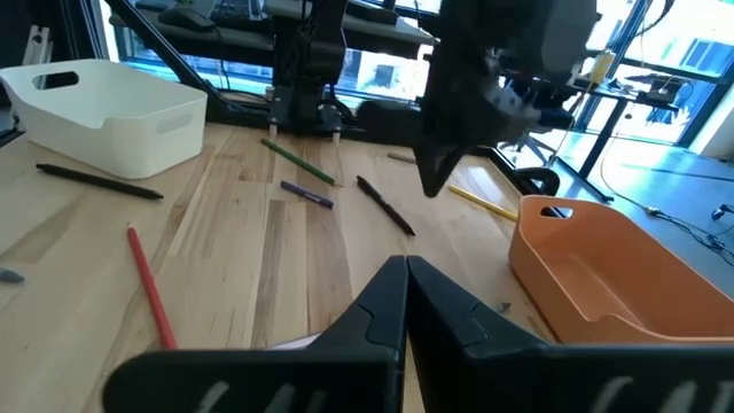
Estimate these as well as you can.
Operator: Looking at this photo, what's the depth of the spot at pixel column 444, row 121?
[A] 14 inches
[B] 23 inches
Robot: A
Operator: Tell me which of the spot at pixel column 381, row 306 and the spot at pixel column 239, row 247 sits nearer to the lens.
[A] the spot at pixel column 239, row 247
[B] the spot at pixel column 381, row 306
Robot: B
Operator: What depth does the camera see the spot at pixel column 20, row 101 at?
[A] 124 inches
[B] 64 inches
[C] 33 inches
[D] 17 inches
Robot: D
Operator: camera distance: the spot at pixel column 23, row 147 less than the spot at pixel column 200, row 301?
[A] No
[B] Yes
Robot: A
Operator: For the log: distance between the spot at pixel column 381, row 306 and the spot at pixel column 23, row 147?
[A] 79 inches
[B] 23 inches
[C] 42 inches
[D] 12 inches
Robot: B
